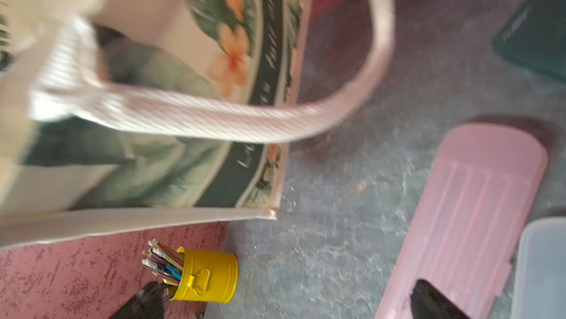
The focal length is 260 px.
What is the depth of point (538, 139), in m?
0.213
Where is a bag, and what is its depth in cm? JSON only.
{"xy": [116, 102], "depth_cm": 10.6}
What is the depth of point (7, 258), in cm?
49.2
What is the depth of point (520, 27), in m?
0.224
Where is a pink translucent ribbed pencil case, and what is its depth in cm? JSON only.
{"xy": [488, 170], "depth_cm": 22.3}
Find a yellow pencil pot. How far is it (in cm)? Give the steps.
Position in the image: (208, 282)
Edges: (182, 274), (237, 280)
Span in pixels = √((237 - 182)² + (280 - 274)²) = 55 px
Physical span ≈ 11.3 cm
Depth = focal length · physical span / span in pixels = 260 · 11.3 / 55 = 53.4 cm
